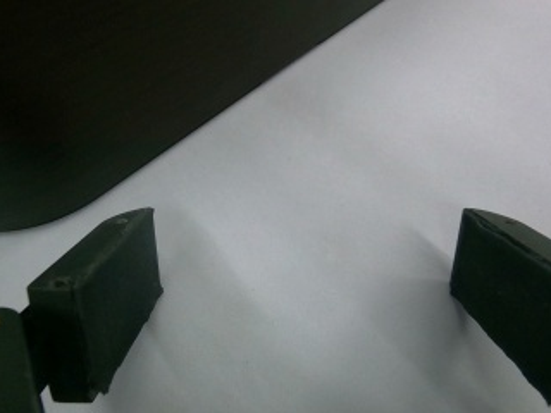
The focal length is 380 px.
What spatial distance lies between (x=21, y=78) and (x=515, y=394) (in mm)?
125

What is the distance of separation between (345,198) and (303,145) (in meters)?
0.023

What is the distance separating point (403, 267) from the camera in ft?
0.338

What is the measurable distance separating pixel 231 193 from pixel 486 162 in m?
0.082

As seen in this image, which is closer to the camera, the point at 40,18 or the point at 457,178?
the point at 40,18

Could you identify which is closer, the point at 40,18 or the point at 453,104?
the point at 40,18

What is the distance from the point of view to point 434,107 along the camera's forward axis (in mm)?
131

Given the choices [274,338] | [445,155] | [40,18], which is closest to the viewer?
[40,18]

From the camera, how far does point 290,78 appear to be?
13.7 cm

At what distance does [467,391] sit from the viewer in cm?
8.8

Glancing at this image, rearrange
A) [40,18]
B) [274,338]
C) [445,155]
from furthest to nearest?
[445,155] > [274,338] > [40,18]

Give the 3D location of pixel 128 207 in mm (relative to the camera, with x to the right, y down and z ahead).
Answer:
(-45, 0, 114)

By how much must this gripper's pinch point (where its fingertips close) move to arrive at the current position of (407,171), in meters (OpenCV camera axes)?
(0.033, -0.018, 0.006)

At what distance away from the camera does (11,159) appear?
0.088 metres

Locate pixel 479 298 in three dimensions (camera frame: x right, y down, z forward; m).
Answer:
(0.044, 0.020, 0.080)

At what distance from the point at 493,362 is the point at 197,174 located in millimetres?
93

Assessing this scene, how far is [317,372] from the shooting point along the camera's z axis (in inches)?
3.58

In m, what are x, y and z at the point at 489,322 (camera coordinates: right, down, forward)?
(0.044, 0.024, 0.077)

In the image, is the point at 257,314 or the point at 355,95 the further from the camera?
the point at 355,95

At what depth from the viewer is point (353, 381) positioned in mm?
90

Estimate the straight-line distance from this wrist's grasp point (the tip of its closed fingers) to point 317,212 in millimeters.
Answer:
6

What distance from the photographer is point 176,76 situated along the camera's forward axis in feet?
0.346

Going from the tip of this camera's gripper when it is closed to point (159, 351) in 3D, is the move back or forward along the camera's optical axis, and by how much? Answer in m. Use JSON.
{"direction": "back", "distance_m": 0.025}

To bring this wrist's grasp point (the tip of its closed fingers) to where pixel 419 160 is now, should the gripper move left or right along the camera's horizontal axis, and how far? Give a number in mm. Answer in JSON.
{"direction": "right", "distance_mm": 38}

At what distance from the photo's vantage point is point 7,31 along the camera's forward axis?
0.070 m

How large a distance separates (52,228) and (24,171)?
0.023 metres

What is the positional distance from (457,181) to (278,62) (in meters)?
0.073
